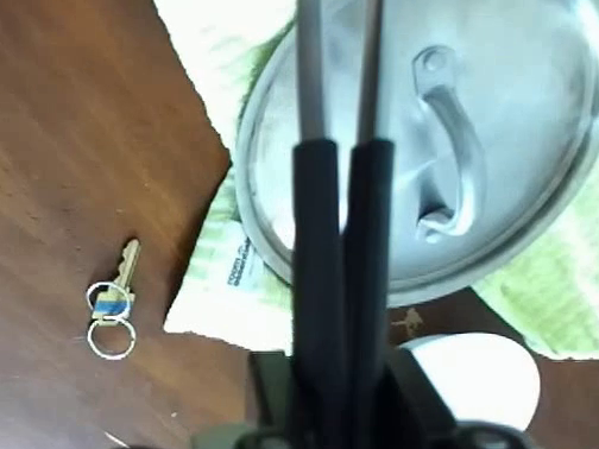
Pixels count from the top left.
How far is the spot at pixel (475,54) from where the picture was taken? approximately 428 millimetres
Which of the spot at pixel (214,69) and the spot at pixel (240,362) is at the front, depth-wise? the spot at pixel (214,69)
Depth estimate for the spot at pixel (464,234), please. approximately 484 millimetres
